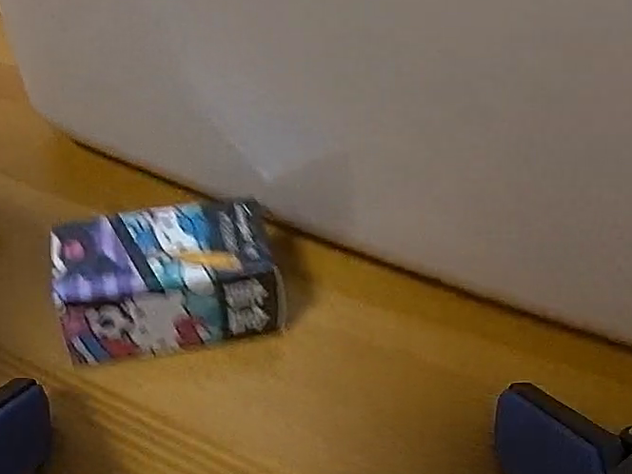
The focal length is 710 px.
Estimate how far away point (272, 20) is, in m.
0.131
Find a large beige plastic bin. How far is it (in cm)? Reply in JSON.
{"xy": [550, 21], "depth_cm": 10.4}
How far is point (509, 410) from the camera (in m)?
0.134
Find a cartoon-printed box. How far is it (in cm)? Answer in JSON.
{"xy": [169, 279], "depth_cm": 15.2}
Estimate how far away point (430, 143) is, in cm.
13.7
